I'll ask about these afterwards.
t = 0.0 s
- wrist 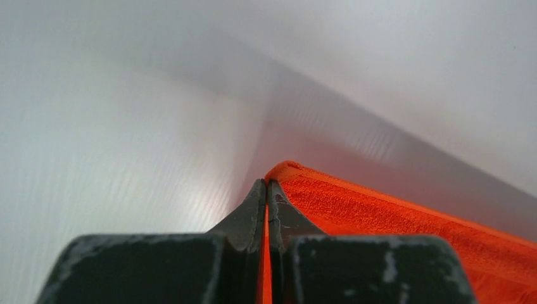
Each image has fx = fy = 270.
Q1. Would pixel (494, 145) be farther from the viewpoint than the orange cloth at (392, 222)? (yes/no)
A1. Yes

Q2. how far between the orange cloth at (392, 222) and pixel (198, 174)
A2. 0.157 m

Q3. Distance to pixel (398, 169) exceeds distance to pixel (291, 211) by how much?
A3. 0.144 m

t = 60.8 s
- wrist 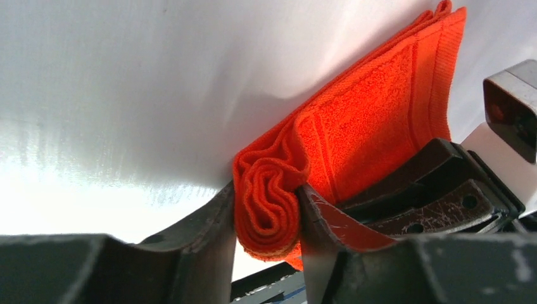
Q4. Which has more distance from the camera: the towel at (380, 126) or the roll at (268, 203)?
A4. The towel

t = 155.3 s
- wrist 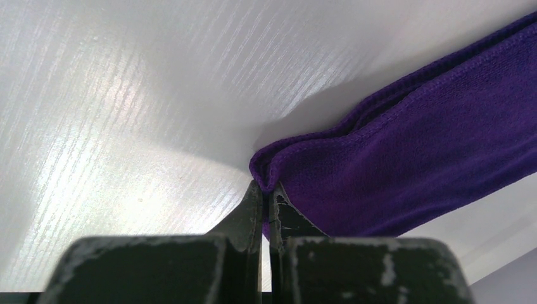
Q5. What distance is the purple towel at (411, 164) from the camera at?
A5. 0.180 m

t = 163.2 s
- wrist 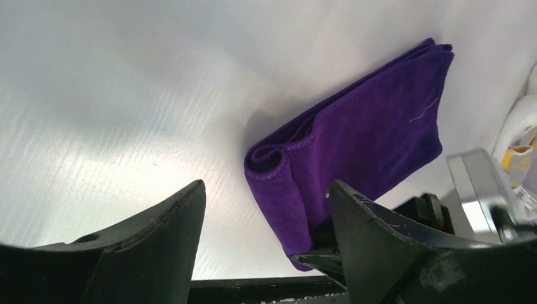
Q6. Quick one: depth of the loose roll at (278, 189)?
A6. 0.201 m

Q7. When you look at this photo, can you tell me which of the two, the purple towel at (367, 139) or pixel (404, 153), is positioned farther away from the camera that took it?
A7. Pixel (404, 153)

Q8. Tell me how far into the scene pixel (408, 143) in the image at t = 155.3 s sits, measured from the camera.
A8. 0.167 m

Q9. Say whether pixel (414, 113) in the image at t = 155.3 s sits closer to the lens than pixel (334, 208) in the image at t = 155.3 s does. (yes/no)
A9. Yes

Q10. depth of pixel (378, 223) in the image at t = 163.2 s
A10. 0.086 m

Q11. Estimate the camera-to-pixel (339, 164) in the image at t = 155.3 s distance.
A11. 0.157 m

